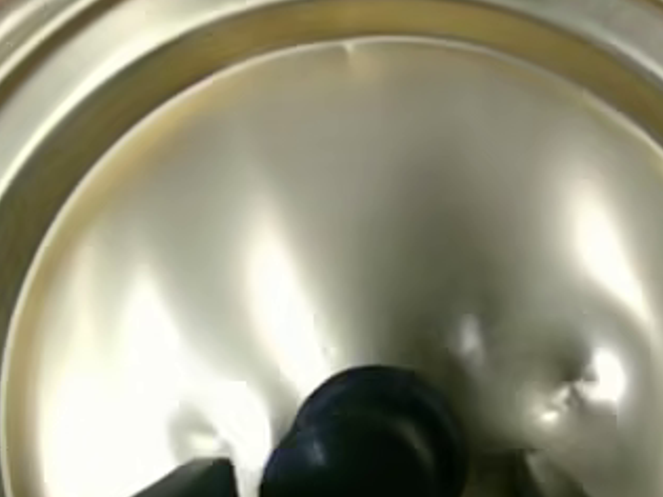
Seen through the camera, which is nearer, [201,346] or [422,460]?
[422,460]

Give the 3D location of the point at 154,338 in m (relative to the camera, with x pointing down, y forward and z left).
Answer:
(0.017, 0.157, 0.032)

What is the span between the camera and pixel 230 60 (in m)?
0.157

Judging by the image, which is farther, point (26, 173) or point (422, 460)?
point (26, 173)

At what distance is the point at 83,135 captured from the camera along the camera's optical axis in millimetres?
158

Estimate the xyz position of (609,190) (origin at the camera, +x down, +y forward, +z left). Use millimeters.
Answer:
(-11, 143, -50)

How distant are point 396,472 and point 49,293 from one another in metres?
0.083

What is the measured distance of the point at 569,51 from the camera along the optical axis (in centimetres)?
14.2

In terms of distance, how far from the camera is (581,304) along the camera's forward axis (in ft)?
0.467

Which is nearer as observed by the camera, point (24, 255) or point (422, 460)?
point (422, 460)

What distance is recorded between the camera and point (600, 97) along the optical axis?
144 mm

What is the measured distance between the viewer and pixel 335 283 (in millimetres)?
151

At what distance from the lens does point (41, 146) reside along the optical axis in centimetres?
15.7

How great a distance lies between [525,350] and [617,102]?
0.048 meters

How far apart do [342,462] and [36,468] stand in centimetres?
7.5

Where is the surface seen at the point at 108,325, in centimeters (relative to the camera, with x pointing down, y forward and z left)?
(1.4, 15.9, 4.0)

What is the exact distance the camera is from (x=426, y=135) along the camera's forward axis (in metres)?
0.150

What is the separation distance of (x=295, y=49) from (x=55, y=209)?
0.175 ft

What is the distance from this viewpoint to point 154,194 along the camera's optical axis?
0.520 feet

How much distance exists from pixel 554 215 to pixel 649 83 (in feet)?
0.094
